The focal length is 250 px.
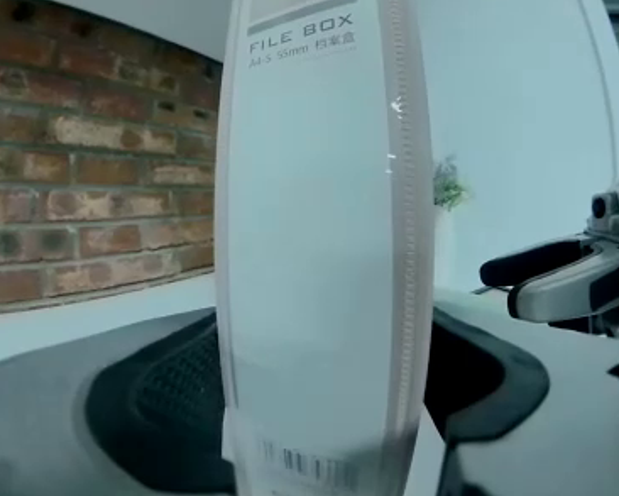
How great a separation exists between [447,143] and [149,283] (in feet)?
3.077

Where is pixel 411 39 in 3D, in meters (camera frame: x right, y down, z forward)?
(0.027, -0.052, 0.049)

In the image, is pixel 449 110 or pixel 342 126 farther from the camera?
pixel 449 110

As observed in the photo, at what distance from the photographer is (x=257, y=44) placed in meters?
0.061

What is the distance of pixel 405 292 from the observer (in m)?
0.061

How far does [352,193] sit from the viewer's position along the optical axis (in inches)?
2.41

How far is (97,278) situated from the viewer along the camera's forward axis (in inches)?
14.61

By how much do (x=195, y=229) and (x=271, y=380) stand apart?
19.50 inches

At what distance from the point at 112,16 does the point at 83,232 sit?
0.340 metres

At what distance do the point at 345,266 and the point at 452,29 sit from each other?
1.154 meters

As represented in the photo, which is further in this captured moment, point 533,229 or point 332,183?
point 533,229

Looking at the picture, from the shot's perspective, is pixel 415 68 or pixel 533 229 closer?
pixel 415 68

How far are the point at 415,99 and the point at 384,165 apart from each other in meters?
0.019

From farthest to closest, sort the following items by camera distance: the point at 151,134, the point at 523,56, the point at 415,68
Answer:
the point at 523,56 > the point at 151,134 > the point at 415,68

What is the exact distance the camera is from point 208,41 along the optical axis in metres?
0.326

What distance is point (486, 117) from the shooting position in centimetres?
68.8

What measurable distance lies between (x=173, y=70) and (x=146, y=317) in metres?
0.455

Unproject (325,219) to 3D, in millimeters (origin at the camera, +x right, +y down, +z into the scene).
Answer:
(4, -7, 65)

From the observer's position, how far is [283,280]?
72mm

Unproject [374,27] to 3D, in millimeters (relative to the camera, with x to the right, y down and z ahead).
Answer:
(17, -56, 49)

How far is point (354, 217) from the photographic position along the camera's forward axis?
2.44 inches

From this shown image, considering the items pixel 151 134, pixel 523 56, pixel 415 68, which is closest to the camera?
pixel 415 68

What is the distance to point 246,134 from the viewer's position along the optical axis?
0.226 feet
